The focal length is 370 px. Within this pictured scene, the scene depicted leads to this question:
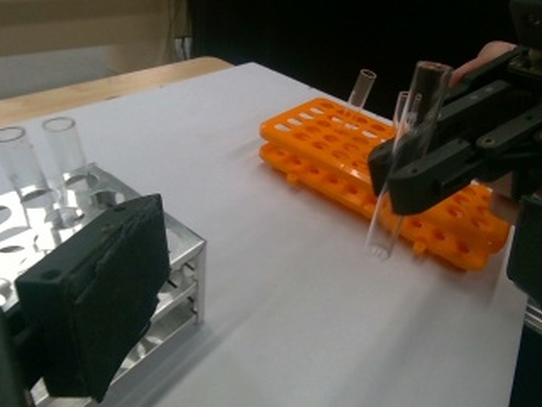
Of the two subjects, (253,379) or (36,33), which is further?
(36,33)

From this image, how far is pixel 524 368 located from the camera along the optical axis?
9.60 inches

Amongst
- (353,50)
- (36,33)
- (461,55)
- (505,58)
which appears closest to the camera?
(505,58)

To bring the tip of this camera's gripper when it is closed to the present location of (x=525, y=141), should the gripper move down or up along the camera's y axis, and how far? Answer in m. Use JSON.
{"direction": "up", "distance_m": 0.029}

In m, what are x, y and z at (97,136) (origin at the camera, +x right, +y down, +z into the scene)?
(-0.182, -0.071, 0.402)

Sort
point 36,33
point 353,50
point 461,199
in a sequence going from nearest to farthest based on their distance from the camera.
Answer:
point 461,199
point 353,50
point 36,33

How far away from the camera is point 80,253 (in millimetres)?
68

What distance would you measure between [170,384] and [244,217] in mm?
153

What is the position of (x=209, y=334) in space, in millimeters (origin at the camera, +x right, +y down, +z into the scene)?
(-39, 84, 239)

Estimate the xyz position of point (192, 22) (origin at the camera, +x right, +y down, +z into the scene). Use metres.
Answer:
(-0.293, -0.679, 1.405)

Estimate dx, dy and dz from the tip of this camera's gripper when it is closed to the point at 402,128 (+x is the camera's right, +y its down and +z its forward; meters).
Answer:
(0.040, -0.036, 0.050)

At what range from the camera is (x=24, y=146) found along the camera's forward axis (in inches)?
7.46

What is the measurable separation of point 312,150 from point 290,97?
23.3cm

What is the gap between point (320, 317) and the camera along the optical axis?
25.8cm

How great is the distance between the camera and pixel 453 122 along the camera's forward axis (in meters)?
0.180

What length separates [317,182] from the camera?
0.354 meters

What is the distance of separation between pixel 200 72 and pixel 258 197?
1.214 ft

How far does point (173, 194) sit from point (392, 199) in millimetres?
231

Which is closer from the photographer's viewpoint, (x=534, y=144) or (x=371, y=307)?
(x=534, y=144)

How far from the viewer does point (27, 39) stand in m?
1.404

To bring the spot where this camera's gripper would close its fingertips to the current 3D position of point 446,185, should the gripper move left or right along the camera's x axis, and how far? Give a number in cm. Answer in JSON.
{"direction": "right", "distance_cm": 5.8}

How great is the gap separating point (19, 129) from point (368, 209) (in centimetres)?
25.9

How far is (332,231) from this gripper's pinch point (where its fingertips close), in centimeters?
22.5

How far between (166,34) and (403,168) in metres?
1.863

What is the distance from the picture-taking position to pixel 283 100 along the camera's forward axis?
536 mm

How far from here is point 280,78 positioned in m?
0.600

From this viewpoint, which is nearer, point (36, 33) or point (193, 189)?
point (193, 189)
